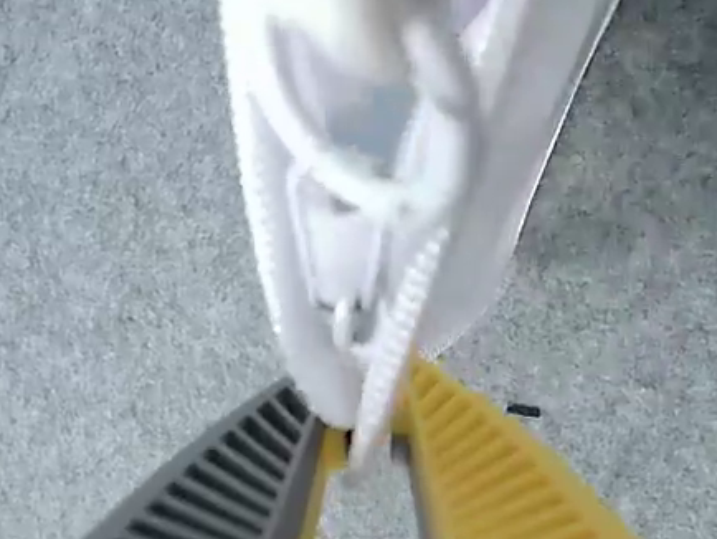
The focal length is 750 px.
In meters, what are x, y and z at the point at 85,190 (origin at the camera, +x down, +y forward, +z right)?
(-0.037, 0.357, -0.127)

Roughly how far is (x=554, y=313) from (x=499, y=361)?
0.094 feet

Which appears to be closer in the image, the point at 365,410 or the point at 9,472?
the point at 365,410

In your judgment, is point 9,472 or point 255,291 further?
point 9,472

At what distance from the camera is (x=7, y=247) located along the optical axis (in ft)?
1.25

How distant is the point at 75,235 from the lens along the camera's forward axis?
1.192ft

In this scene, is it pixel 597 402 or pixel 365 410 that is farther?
pixel 597 402

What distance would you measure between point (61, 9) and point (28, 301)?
0.14m

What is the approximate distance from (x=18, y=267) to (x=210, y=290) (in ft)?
0.37

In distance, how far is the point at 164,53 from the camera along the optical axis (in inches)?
12.96

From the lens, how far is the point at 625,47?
9.92 inches

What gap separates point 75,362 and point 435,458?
308mm

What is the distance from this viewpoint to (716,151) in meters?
0.24

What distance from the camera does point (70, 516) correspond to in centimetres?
39.0

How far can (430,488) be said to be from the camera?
0.328ft

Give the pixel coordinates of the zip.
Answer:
[400,316]

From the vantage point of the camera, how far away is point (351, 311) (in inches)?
4.17

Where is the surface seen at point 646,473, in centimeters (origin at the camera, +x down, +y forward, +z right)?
(7.3, 26.9, 10.4)
